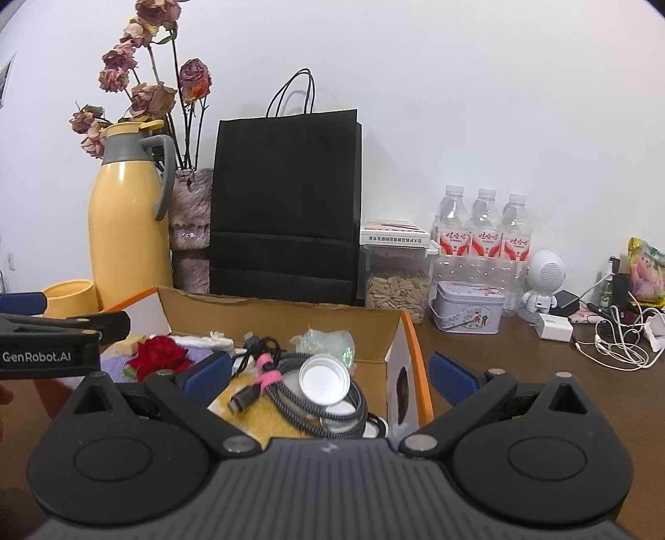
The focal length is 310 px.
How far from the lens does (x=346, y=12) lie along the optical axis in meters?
0.465

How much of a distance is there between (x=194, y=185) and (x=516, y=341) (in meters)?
0.599

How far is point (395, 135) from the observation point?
52.5 cm

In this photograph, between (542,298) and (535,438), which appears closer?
(535,438)

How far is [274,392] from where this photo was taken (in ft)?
0.652

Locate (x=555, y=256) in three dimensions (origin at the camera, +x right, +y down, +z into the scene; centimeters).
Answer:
(41.7, -3.9, 46.7)

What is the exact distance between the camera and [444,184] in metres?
0.532

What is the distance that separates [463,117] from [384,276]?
34.4 centimetres

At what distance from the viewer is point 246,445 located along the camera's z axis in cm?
5.5

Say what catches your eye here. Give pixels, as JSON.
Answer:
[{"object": "braided cable", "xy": [296, 413]}]

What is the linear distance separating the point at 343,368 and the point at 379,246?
23.5 centimetres

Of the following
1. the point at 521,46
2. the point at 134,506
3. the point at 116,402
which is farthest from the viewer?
the point at 521,46

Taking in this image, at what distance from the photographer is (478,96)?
473 millimetres

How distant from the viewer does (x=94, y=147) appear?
0.391 meters

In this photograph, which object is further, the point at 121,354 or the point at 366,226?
the point at 366,226

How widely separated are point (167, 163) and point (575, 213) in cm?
74.5

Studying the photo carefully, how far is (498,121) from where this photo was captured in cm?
47.8

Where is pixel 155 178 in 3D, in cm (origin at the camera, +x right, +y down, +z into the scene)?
(-27.1, -15.3, 40.4)
